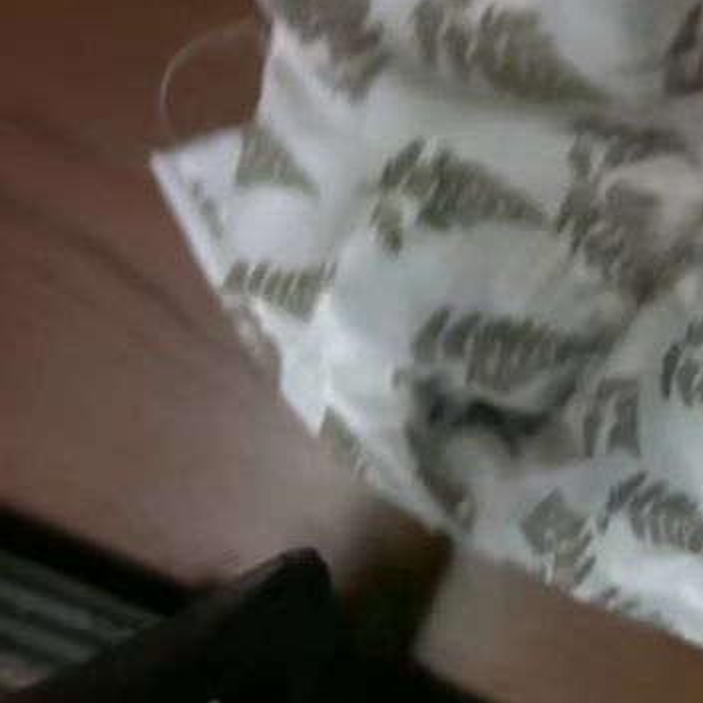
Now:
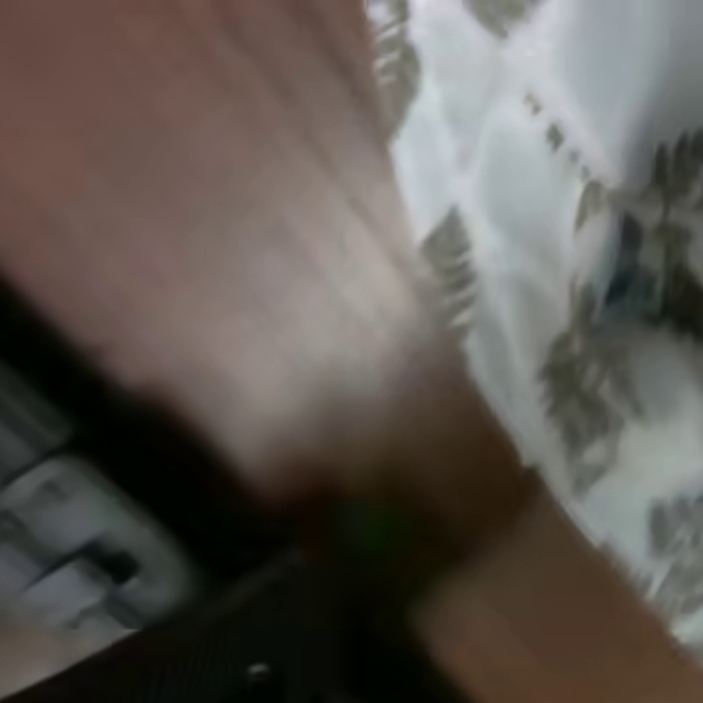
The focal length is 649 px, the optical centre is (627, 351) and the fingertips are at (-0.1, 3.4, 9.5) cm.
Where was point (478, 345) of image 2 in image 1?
[375, 473]
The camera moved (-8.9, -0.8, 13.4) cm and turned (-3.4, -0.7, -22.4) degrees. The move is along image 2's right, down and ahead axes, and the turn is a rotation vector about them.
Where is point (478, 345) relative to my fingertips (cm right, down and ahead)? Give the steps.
In image 1: (375, 473)
Lens distortion: small
Without the rotation = (375, 473) rotated by (3.4, 0.7, 22.4) degrees = (365, 332)
Parallax in x = 365 - 478 = -113 px
Pixels from centre = 365 - 627 = -262 px
Depth = (focal length * move right - pixels from centre * move ahead) / parallax = (649 * (-8.9) - (-262) * 13.4) / (-113) = (-5776.1 - (-3510.8)) / (-113) = -2265.3 / (-113) = 20.0 cm
Right of the camera = (x - centre x) * depth / focal length = (478 - 627) * 20.0 / 649 = -4.6 cm
Down from the camera = (y - centre y) * depth / focal length = (345 - 351) * 20.0 / 649 = -0.2 cm
From the fingertips = (right, down, depth) - fingertips = (-4.6, -0.2, 20.0) - (-0.1, 3.4, 9.5) = (-4.5, -3.6, 10.5) cm
If I closed now, would that point be between the fingertips? no
